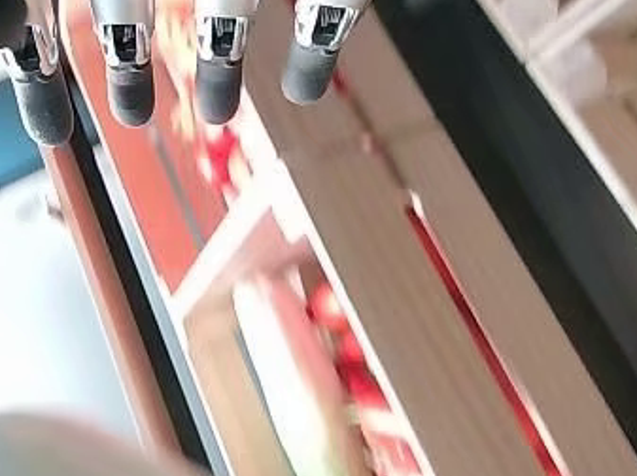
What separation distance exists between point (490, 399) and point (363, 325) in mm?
92

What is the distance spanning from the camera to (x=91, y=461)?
0.089 meters

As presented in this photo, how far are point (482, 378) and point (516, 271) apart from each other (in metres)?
0.092

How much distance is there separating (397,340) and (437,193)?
124 millimetres

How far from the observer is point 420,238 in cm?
44.8

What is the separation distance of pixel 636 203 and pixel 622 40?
0.114 m

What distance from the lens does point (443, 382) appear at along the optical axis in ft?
1.318

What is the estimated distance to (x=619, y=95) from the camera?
467 millimetres

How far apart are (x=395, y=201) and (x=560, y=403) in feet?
0.558

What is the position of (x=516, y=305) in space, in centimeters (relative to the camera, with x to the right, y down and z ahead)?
(13.3, 4.8, 45.3)

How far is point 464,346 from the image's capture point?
1.378ft

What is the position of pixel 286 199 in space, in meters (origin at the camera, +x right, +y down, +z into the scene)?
(-0.024, -0.028, 0.437)

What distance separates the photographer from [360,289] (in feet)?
1.343

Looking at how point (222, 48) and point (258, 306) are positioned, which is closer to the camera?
point (222, 48)

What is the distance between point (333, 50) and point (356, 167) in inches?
11.49

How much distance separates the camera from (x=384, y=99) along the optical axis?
0.496 m

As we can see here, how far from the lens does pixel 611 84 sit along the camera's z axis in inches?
18.05

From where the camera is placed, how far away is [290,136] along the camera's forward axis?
1.466 ft

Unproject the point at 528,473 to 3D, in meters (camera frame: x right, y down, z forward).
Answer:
(0.125, 0.145, 0.396)
